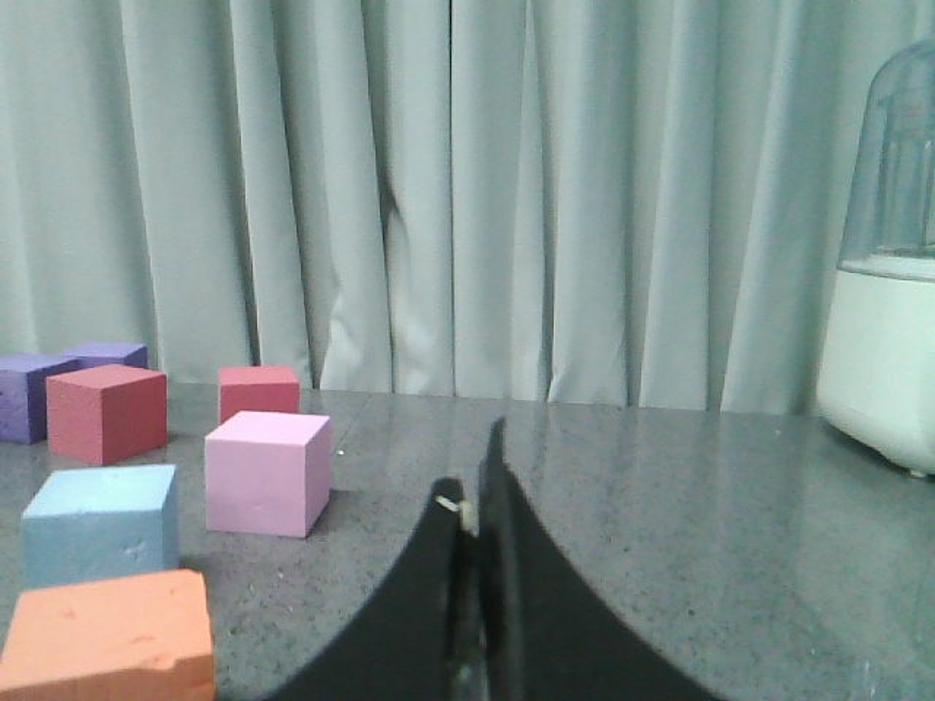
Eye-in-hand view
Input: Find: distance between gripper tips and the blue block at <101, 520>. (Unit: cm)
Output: Roughly 28.6 cm
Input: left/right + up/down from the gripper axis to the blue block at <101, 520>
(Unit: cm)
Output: Left 17.3 cm and down 13.0 cm
